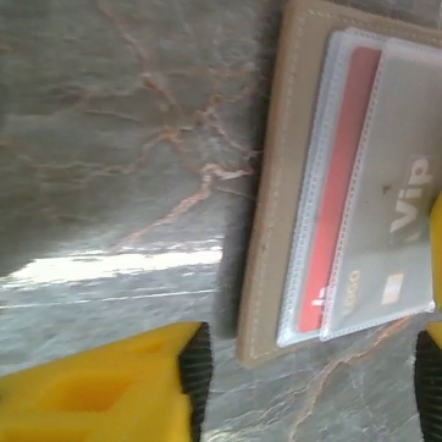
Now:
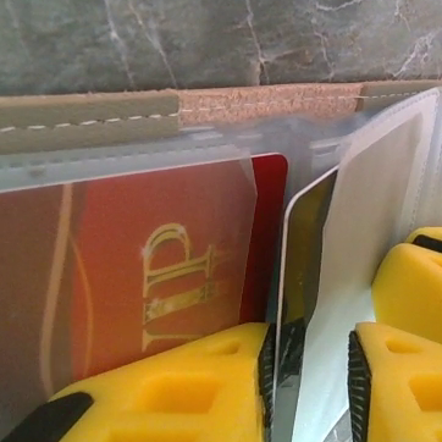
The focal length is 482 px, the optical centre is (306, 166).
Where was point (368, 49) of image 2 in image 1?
out of view
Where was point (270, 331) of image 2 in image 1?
on the gripper
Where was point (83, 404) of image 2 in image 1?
on the gripper
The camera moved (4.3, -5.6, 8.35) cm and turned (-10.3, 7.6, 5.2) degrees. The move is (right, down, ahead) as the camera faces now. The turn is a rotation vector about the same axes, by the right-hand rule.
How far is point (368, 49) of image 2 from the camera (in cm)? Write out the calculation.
Match in image 1: out of view, so can't triangulate
Estimated depth ~ 10.0 cm
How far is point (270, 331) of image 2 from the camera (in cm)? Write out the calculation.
Match in image 1: it moves with the camera, so can't triangulate
Estimated depth ~ 8.8 cm
